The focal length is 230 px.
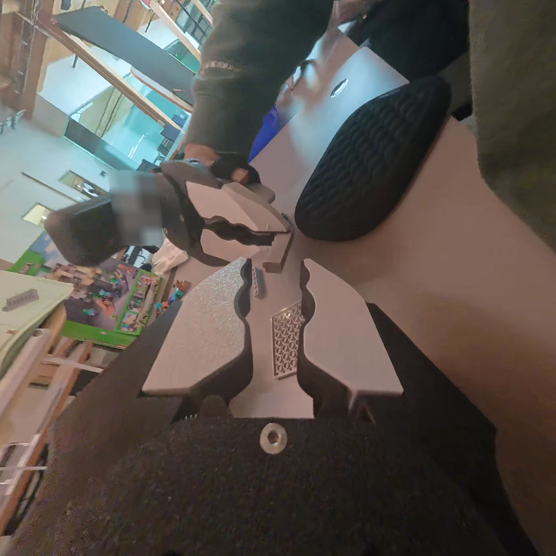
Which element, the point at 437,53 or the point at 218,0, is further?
the point at 437,53

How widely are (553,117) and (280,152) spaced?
1.388 feet

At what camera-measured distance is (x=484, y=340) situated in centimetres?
12.4

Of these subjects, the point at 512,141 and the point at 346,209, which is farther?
the point at 346,209

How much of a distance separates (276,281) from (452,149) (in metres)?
0.20

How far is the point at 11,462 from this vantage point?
1148 mm

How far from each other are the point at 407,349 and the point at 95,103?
23.209ft

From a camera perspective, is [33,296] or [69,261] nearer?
[69,261]

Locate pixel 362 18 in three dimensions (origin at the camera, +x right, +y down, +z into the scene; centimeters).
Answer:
(19.5, -59.9, 54.0)

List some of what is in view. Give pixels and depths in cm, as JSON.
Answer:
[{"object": "black textured cushion", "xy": [373, 159], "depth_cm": 22.3}, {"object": "strip", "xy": [281, 255], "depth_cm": 14.5}, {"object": "green toy box", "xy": [105, 301], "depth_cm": 54.5}]

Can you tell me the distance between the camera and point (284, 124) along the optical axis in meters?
0.52

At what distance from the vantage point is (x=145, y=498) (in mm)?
41

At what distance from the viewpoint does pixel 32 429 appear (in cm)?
127.1

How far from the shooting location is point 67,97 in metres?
4.60

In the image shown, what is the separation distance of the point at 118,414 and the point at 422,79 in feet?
1.08

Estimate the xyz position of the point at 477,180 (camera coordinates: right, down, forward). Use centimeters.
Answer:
(14.1, -6.9, 16.5)

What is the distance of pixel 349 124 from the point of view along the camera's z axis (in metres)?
0.28

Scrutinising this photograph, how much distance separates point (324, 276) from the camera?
0.11m
